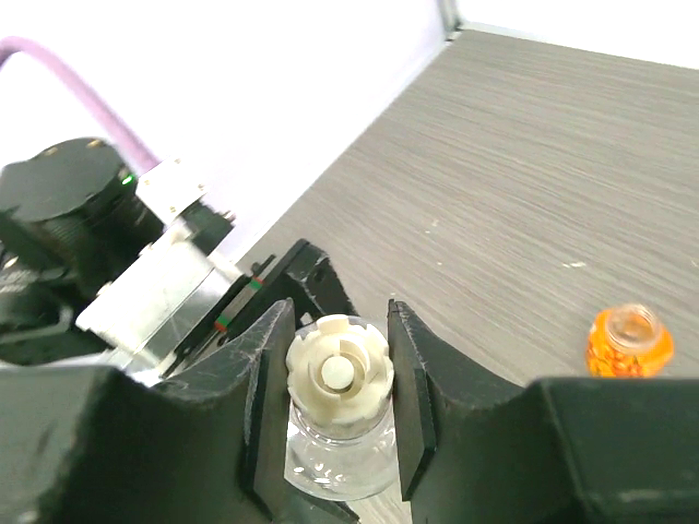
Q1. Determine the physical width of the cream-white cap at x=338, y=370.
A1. 2.8 centimeters.

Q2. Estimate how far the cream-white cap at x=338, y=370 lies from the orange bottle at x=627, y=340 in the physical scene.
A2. 32.0 centimeters.

